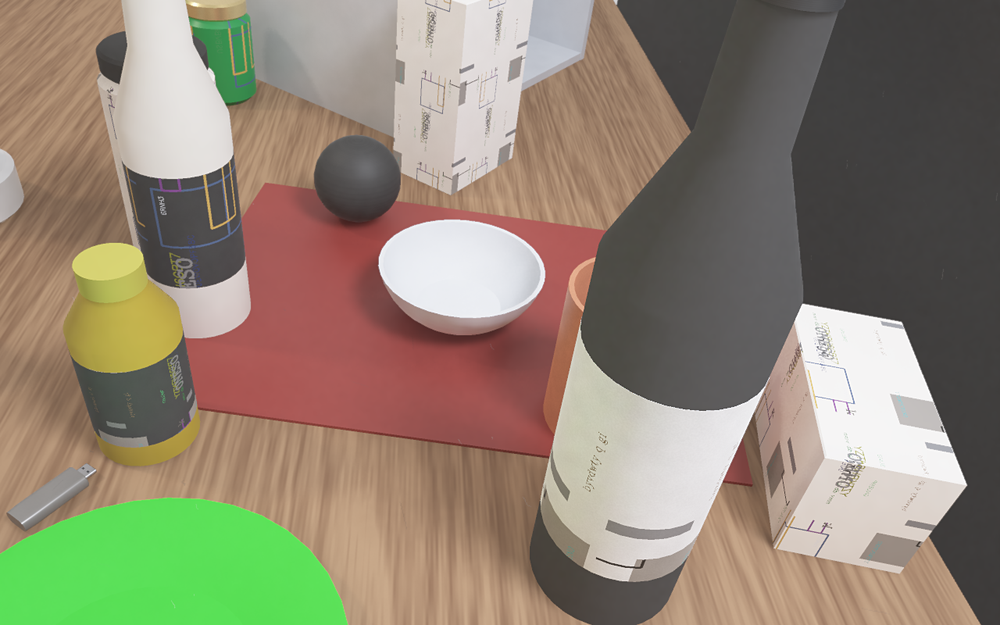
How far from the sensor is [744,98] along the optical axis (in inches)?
9.14

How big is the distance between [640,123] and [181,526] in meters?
0.63

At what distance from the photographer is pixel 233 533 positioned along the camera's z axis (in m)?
0.37

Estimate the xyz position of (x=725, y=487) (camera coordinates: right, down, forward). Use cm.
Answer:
(13.0, 10.1, 44.9)

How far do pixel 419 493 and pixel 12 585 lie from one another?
19.0 cm

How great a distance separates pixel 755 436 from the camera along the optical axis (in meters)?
0.48

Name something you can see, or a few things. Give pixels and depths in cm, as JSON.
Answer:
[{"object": "jar", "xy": [226, 45], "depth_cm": 71.3}, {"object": "bottle", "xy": [130, 358], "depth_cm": 36.8}]

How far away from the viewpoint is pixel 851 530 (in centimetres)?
40.0

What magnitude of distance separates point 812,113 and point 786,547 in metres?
0.77

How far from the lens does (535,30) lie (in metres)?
0.97

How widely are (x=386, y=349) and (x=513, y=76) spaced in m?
0.29

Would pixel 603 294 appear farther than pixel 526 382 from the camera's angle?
No

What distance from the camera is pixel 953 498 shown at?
0.38 meters

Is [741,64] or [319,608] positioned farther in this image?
[319,608]

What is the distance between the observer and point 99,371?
37.0cm

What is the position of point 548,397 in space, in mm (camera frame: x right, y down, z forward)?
(29, 51, 465)

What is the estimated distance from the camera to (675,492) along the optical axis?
0.31 m
